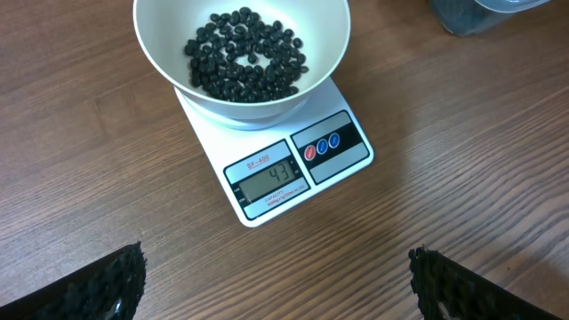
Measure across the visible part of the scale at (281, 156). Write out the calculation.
Physical span ≈ 15.1 cm
Opposite edges: (209, 161), (341, 95)
Span in the image = √((341 - 209)² + (161 - 95)²) = 148 px
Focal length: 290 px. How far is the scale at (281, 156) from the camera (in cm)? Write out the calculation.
Distance = focal length · physical span / span in the image = 290 · 15.1 / 148 = 29.6 cm
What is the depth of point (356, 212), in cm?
29.6
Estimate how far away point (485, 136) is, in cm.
33.9
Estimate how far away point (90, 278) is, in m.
0.07
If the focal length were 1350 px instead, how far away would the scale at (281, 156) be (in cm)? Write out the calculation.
Distance = focal length · physical span / span in the image = 1350 · 15.1 / 148 = 137.7 cm
